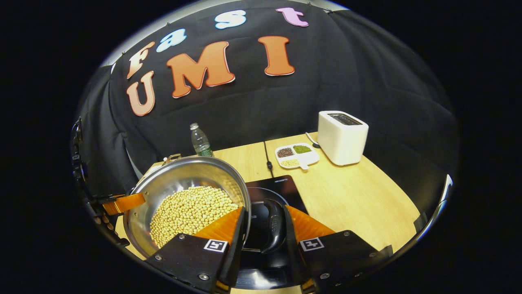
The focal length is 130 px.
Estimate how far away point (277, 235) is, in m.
0.10
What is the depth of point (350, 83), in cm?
59.3
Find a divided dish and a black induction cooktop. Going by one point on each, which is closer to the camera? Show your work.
Divided dish: pixel (297, 154), depth: about 51.0 cm
Black induction cooktop: pixel (281, 185), depth: about 33.8 cm
Compare the depths: 33.8 < 51.0
Closer to the camera: black induction cooktop
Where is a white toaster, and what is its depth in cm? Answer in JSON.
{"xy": [343, 136], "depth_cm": 34.0}
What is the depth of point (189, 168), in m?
0.29
